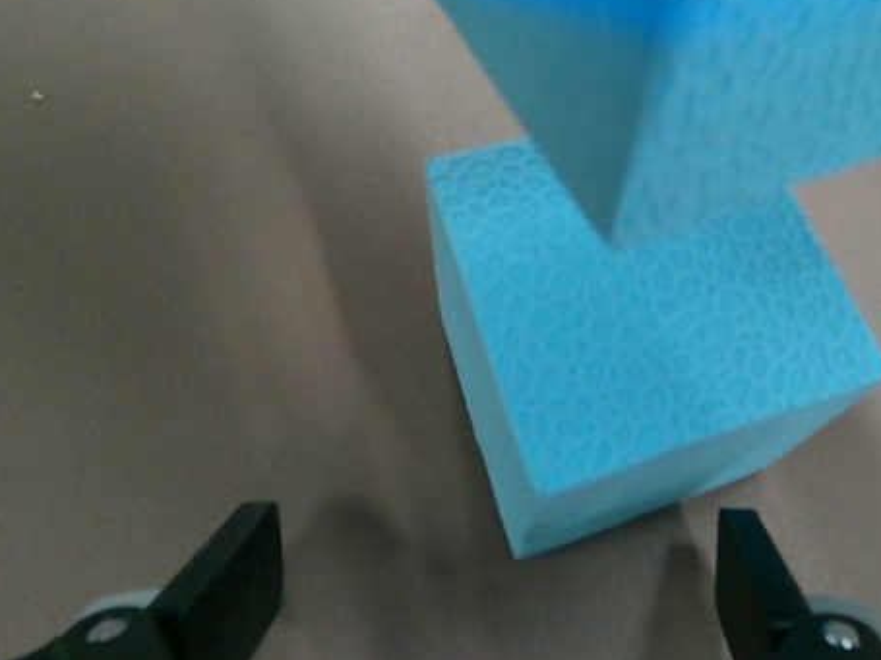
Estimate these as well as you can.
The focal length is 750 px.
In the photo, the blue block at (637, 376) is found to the right of the gripper.
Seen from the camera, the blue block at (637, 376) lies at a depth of 11 cm.
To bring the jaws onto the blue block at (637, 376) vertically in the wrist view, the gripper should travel 5 cm up.
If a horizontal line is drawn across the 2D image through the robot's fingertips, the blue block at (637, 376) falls above it.
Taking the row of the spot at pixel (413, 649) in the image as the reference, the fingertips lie above it.
